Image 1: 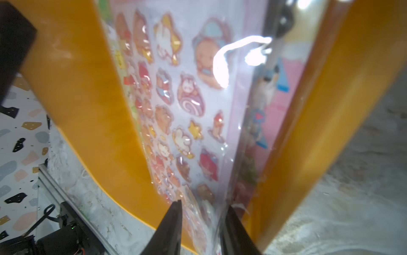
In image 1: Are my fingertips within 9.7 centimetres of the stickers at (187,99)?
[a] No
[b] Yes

[b] Yes

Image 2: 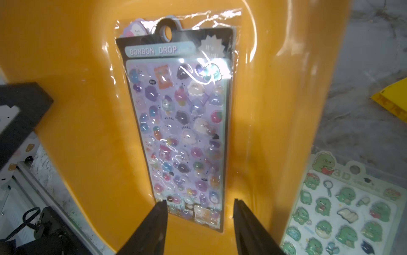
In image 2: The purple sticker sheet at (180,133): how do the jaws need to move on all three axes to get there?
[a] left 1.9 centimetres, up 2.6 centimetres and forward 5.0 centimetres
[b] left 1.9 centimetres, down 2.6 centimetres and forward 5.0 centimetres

[a] left 1.9 centimetres, up 2.6 centimetres and forward 5.0 centimetres

